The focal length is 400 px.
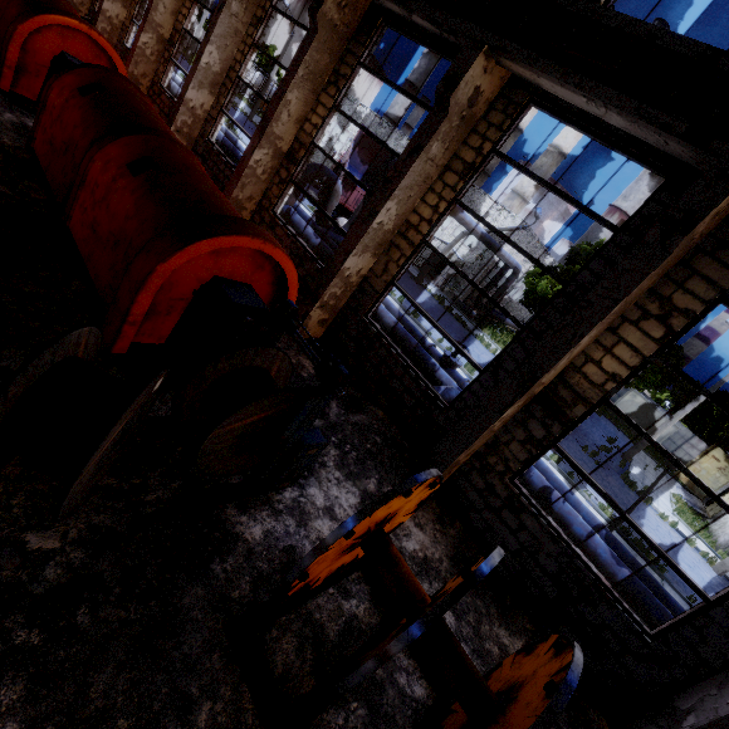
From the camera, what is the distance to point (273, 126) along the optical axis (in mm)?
10125

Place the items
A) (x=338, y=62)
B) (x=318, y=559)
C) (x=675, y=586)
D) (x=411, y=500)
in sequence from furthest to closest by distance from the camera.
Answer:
(x=675, y=586) > (x=338, y=62) > (x=411, y=500) > (x=318, y=559)

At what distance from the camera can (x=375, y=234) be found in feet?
27.2

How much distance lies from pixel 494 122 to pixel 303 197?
69.8ft

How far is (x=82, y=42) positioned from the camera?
9.99 m

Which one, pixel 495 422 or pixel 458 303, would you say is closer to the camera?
pixel 495 422

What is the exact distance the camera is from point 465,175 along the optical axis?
25.4 ft

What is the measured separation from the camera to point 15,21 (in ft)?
30.1

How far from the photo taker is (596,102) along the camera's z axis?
18.7ft

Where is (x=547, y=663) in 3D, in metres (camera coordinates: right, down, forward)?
(1.58, 2.58, 3.44)

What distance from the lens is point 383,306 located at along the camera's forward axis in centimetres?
1296

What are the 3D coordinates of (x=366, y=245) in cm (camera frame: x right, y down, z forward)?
(4, -247, 838)

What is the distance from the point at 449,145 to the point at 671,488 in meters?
33.6

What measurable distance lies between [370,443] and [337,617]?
335cm

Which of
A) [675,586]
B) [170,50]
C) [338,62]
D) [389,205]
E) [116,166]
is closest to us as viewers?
[116,166]

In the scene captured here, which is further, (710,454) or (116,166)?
(710,454)

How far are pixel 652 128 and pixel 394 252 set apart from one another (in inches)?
185

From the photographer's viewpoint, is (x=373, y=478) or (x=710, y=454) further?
(x=710, y=454)

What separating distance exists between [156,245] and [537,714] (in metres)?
5.93

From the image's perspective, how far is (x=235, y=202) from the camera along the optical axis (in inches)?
433

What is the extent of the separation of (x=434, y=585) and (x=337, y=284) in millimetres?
5952

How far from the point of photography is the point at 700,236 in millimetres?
5458

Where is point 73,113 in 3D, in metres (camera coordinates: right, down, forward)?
(-5.22, -4.50, 7.33)
